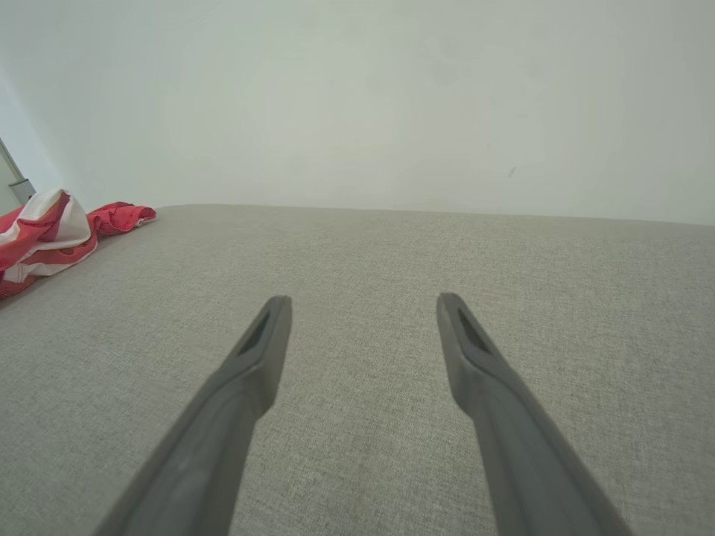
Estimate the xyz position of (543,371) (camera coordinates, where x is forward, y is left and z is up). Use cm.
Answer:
(18.3, -9.9, -5.4)

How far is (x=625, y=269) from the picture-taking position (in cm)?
25.0

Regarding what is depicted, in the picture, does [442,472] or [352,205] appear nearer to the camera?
[442,472]

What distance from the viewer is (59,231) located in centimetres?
42.3

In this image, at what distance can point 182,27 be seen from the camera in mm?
631

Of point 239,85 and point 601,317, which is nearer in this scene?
point 601,317

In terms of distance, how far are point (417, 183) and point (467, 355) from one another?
0.52 m

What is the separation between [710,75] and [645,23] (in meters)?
0.09

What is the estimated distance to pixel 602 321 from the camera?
0.21 metres

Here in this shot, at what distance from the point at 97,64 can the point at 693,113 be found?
0.98 metres

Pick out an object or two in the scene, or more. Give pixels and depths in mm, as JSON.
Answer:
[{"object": "garment", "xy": [4, 252], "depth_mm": 368}, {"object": "white wall", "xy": [377, 96], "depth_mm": 544}]

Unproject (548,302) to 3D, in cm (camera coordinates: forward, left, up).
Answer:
(23.0, -12.5, -2.2)

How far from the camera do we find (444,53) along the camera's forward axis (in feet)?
1.58

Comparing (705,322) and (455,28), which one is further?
(455,28)

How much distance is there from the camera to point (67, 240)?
0.43 meters

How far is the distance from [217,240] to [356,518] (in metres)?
0.34

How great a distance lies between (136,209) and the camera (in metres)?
0.53

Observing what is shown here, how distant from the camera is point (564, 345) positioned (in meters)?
0.20
